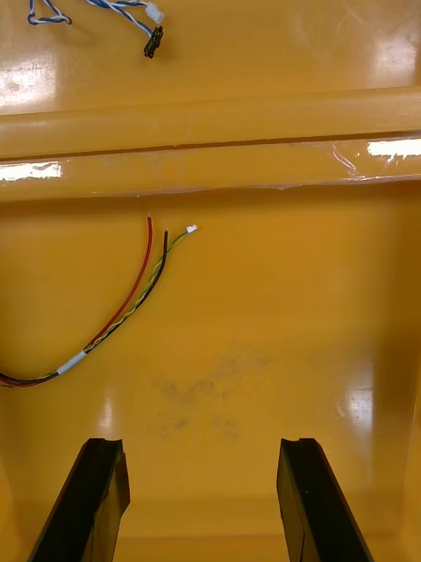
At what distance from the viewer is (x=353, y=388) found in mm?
233

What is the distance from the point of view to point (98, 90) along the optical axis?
0.18 m

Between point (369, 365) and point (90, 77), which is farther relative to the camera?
point (369, 365)

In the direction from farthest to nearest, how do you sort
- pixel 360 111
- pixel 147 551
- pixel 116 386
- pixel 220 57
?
pixel 147 551, pixel 116 386, pixel 220 57, pixel 360 111

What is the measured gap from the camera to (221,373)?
231 millimetres

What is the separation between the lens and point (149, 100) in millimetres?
183

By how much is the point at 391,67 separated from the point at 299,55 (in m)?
0.05

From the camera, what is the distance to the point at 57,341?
0.23 metres

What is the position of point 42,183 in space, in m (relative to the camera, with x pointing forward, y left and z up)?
(0.135, 0.063, 0.038)

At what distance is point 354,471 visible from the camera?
25.4 centimetres

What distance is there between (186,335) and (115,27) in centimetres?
17.4

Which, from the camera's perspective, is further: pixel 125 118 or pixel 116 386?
pixel 116 386

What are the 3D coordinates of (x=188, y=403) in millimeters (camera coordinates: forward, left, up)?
(238, 10, -84)

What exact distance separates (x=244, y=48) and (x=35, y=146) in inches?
4.63

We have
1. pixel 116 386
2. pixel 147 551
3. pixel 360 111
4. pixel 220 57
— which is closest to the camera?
pixel 360 111

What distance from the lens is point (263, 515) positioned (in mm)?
268

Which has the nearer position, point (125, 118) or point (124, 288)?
point (125, 118)

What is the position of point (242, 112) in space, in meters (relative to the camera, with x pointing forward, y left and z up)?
(0.127, -0.014, 0.062)

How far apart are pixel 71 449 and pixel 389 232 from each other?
0.26 m

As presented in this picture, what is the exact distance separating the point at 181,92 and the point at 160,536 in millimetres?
321

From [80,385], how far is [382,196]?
8.87 inches

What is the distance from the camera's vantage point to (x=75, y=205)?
20.0 centimetres

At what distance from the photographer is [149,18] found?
0.17 metres
